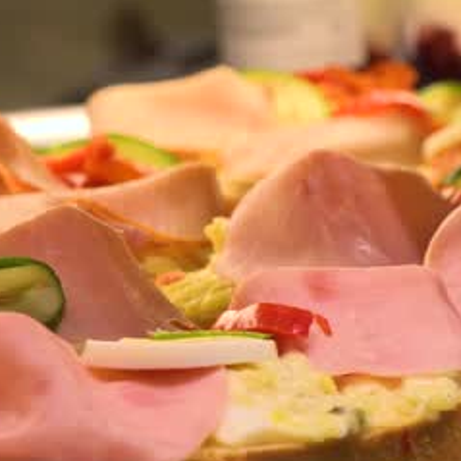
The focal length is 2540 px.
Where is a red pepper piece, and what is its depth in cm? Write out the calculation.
Position in the image: (272, 321)
Opposite edges: (218, 319), (328, 323)
Span in the image = sqrt((328 - 218)^2 + (323 - 319)^2) = 110 px
Physical span ≈ 2.4 cm
Distance = focal length * physical span / span in the image = 2540 * 2.4 / 110 = 55.4 cm
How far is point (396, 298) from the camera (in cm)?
56.7
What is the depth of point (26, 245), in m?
0.56
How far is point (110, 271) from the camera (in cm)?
56.2
